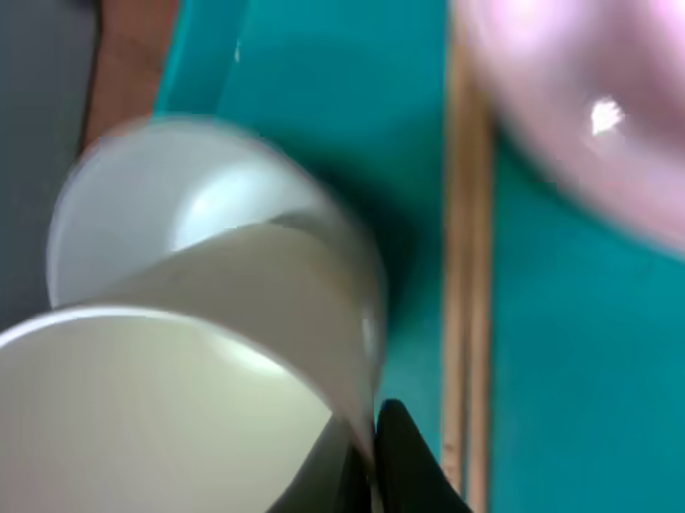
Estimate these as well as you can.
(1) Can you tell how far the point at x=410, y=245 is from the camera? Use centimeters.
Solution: About 15.8cm.
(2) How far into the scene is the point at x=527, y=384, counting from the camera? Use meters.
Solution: I'd say 0.154m.
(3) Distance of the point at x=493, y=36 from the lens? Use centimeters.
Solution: Somewhere near 11.5cm.
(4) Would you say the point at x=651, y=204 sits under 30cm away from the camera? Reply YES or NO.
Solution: YES
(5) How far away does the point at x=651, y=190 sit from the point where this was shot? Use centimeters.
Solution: Roughly 11.2cm.
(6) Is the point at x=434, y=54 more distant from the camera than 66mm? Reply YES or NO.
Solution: YES
